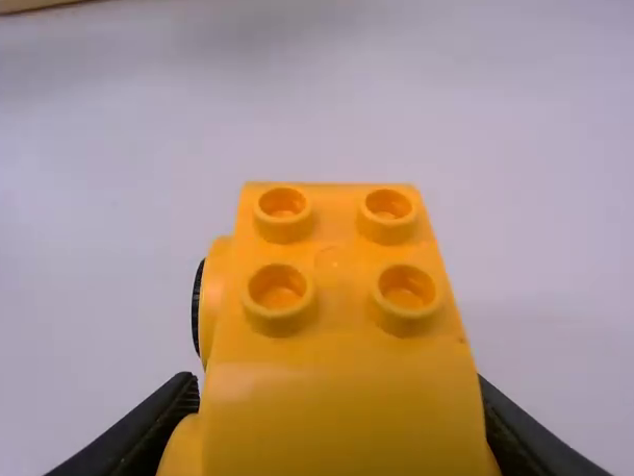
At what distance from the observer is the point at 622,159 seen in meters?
0.211

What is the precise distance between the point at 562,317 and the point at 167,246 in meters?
0.178

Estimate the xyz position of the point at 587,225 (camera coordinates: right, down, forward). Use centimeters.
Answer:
(12.7, -0.6, 18.8)

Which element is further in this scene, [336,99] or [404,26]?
[404,26]

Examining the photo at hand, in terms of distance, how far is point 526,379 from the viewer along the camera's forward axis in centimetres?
14.9

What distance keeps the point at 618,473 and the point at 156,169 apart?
0.796 feet

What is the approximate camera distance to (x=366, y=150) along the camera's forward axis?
8.96 inches

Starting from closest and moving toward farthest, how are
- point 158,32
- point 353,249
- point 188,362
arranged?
point 353,249 → point 188,362 → point 158,32

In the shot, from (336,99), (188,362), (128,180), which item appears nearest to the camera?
(188,362)

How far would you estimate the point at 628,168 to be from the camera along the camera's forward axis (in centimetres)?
20.8

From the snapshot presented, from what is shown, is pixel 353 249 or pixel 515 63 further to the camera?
pixel 515 63

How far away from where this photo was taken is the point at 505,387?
0.485ft

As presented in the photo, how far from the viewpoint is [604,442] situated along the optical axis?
0.135 metres

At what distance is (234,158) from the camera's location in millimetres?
231

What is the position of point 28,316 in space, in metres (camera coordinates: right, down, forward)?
(-0.128, 0.035, 0.180)

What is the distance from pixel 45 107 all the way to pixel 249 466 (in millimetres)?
307

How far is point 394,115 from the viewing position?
24.5cm

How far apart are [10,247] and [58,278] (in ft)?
0.124

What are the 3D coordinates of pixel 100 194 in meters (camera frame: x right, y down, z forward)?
(-0.117, -0.024, 0.222)

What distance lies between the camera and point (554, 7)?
1.012 feet

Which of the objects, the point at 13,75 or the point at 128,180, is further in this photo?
the point at 13,75

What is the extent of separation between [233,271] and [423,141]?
0.628ft

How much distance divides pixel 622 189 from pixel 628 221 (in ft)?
0.069
